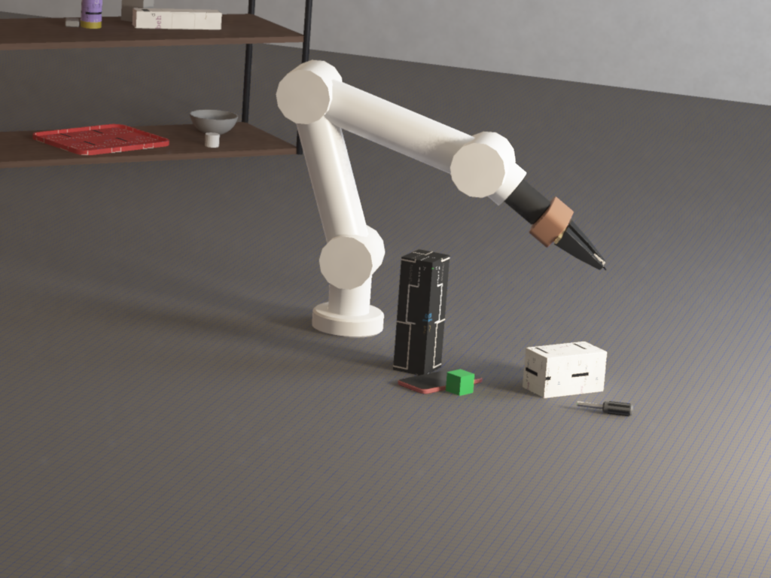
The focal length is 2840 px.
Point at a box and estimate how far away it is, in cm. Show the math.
Pixel: (564, 369)
Endpoints: (523, 374), (604, 365)
Apparent size = sqrt((604 - 523)^2 + (374 - 365)^2) = 81 px
Actual size: about 14.4 cm
Depth = focal length * actual size / apparent size = 2840 * 14.4 / 81 = 504.9 cm
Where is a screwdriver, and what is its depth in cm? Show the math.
Pixel: (611, 407)
Endpoints: (578, 403), (632, 410)
Apparent size = sqrt((632 - 578)^2 + (410 - 403)^2) = 54 px
Actual size: about 9.5 cm
Depth = focal length * actual size / apparent size = 2840 * 9.5 / 54 = 499.6 cm
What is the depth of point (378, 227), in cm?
608.0
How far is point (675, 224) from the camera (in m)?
6.302
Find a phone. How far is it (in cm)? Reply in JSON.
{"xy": [430, 381], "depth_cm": 497.8}
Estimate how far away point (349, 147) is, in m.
6.845
